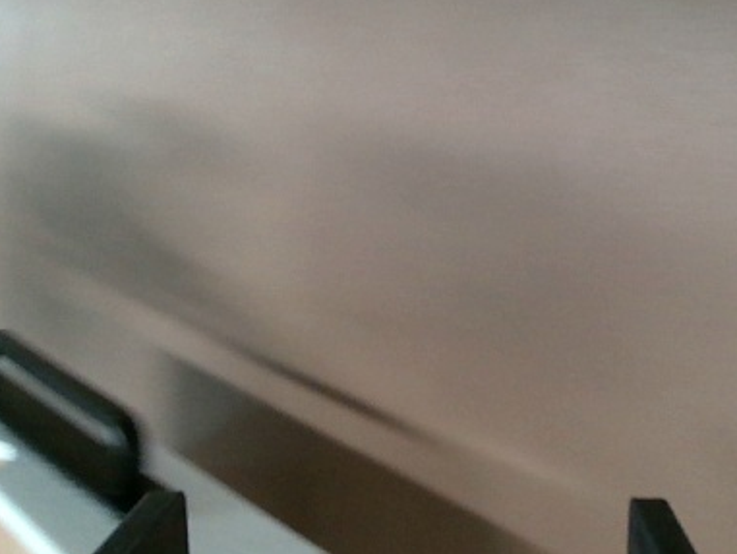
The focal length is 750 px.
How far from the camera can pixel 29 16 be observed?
70.2 centimetres

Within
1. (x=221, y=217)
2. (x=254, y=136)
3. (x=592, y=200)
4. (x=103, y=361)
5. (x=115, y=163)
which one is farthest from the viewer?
(x=103, y=361)

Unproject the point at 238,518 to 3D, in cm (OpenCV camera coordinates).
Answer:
(-5.9, 11.1, 36.2)

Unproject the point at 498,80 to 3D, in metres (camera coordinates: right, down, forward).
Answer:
(0.062, -0.094, 0.349)

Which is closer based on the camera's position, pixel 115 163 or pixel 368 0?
pixel 368 0

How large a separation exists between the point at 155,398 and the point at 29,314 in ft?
0.72

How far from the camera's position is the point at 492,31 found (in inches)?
13.76

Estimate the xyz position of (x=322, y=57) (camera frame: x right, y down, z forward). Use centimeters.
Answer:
(-2.7, -12.9, 43.8)

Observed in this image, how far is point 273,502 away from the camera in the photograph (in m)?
0.51

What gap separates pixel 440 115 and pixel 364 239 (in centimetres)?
8.8

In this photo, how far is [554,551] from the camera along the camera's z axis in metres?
0.35

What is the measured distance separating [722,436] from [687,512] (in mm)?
37

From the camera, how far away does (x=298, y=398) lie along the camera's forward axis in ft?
1.59

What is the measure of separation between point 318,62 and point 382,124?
65mm

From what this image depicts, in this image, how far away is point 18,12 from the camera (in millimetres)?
717

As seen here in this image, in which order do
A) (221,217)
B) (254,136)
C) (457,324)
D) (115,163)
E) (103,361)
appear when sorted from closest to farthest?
(457,324) < (254,136) < (221,217) < (115,163) < (103,361)

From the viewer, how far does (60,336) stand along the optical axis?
0.72m

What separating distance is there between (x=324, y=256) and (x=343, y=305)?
3.2 centimetres

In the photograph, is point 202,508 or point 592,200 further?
point 202,508

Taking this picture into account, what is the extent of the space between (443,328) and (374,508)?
121 mm

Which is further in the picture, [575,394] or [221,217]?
[221,217]

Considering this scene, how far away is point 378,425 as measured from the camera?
17.00 inches

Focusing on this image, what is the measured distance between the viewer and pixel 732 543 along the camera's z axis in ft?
0.95
